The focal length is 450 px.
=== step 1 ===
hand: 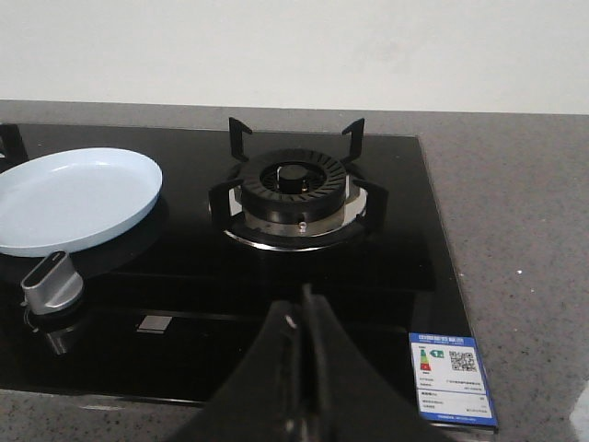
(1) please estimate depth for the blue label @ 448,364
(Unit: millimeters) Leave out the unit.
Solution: 311
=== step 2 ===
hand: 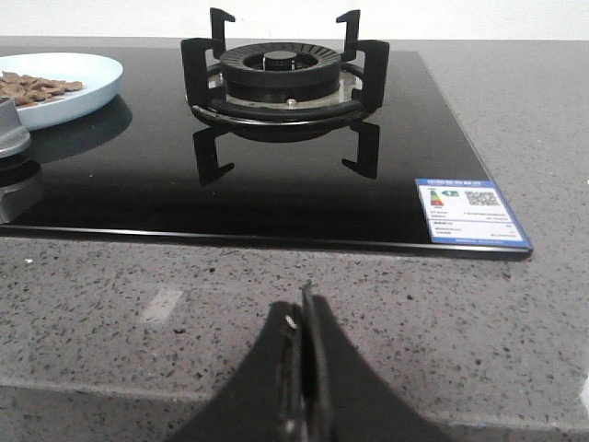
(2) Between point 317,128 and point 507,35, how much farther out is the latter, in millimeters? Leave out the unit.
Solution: 307
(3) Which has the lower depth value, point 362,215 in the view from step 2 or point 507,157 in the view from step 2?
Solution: point 362,215 in the view from step 2
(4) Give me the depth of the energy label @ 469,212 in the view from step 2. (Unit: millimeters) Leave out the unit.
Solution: 249
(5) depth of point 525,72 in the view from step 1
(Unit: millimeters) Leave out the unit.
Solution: 667
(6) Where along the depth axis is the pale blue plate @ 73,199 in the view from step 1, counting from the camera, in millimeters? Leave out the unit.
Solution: 483
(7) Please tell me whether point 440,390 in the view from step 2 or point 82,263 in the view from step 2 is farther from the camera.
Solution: point 82,263 in the view from step 2
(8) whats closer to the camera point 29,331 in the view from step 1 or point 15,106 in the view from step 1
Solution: point 29,331 in the view from step 1
